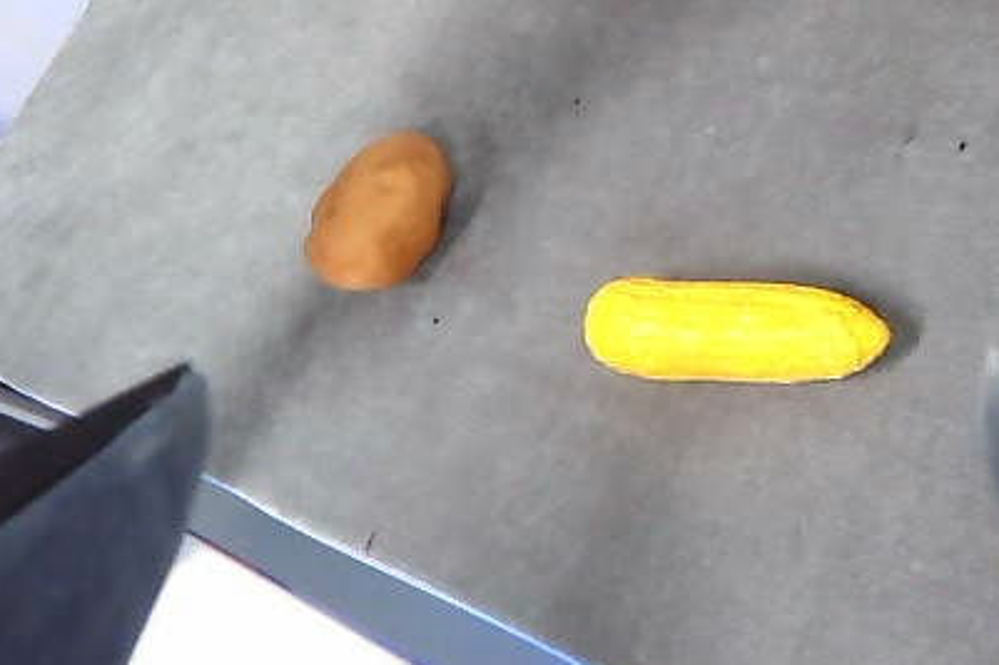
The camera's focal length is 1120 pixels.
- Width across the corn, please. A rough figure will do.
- 4cm
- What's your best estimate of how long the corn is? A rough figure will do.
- 13cm
